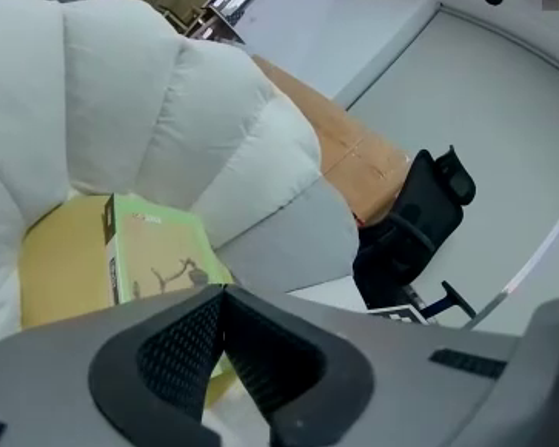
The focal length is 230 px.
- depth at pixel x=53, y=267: 16.3 centimeters
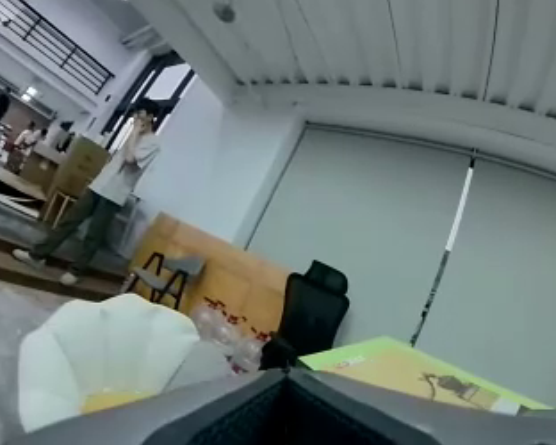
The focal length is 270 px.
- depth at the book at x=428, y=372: 22.4 centimeters
